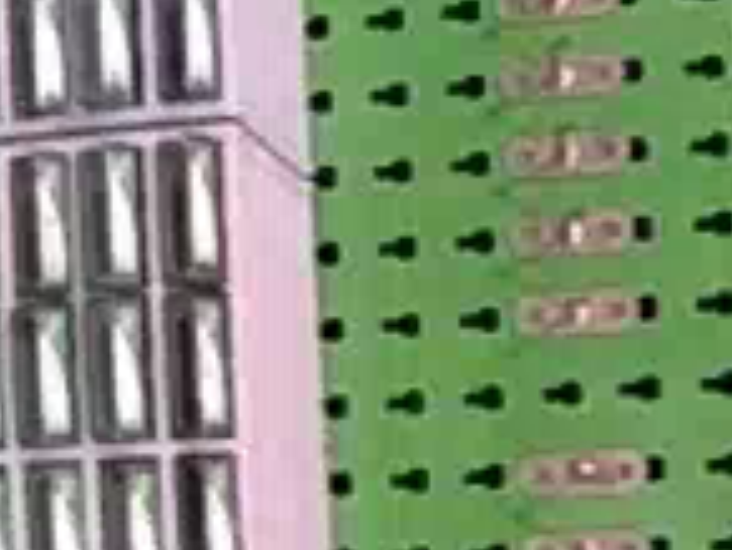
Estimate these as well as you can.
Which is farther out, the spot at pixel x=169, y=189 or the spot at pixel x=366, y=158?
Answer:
spot at pixel x=366, y=158
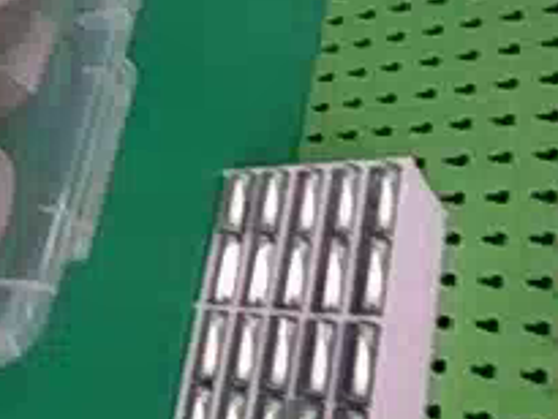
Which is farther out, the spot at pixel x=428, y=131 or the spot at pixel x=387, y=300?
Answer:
spot at pixel x=428, y=131
